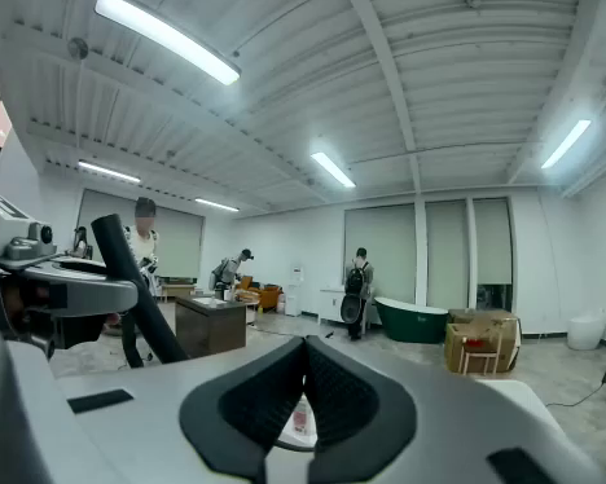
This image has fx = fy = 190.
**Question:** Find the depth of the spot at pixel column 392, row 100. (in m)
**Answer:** 1.59 meters

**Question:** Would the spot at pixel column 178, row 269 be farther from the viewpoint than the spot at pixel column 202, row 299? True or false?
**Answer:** True

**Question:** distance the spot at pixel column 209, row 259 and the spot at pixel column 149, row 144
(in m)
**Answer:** 3.86 meters

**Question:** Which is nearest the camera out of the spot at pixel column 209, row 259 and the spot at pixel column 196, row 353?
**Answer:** The spot at pixel column 196, row 353

